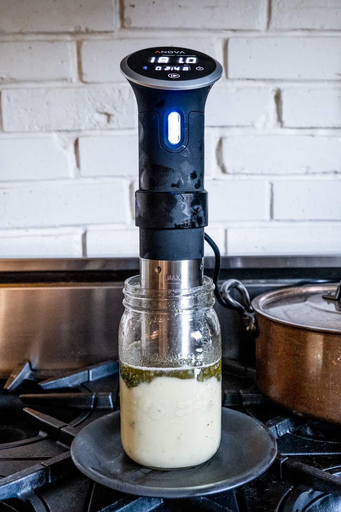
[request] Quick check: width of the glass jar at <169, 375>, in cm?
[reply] Approximately 9.4 cm
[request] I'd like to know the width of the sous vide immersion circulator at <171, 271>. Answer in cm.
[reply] Approximately 7.7 cm
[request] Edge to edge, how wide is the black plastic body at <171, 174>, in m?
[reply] Approximately 0.059 m
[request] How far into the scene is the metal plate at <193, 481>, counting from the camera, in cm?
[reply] Approximately 66.5 cm
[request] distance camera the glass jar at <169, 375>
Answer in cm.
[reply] Approximately 69.6 cm
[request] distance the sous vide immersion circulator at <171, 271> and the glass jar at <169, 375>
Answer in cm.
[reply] Approximately 9.7 cm
